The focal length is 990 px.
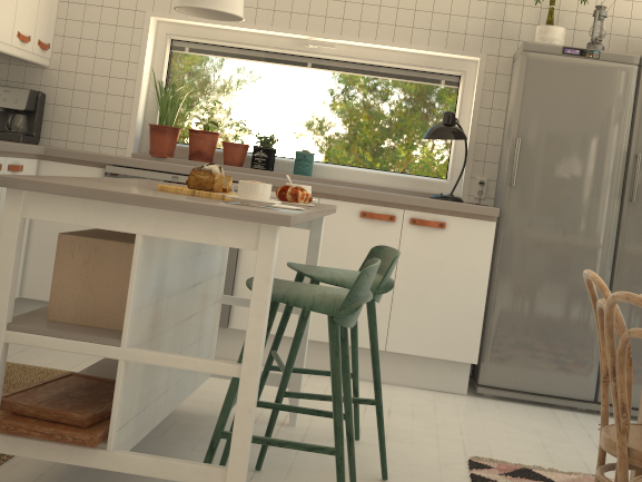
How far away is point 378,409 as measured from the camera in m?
3.33

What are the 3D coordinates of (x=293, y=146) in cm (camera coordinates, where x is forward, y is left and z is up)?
(557, 16, 54)

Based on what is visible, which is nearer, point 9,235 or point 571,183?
point 9,235

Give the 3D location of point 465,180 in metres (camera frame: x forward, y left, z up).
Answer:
(5.31, -0.78, 0.33)

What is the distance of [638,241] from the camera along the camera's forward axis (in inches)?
187

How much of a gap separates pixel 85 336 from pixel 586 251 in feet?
9.42

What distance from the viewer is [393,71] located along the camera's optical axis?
550 centimetres

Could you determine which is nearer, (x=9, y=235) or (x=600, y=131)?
(x=9, y=235)

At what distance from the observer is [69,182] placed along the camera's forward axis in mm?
2729

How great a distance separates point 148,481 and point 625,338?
1.60 metres

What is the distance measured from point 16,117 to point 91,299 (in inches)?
112

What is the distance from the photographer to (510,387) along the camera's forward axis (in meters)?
4.84

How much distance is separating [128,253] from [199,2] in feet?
2.80

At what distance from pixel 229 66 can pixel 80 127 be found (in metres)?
0.90

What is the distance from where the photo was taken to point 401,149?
5.52 metres

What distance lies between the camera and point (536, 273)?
15.7 ft

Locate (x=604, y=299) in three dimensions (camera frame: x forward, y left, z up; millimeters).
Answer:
(2509, -722, -150)

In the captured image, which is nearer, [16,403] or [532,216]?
[16,403]

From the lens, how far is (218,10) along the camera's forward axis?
305cm

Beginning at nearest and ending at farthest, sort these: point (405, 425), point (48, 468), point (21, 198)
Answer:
point (21, 198)
point (48, 468)
point (405, 425)

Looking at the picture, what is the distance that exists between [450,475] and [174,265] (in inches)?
49.4

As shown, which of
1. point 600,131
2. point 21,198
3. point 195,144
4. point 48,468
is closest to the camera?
point 21,198

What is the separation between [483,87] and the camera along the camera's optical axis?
5.28 metres
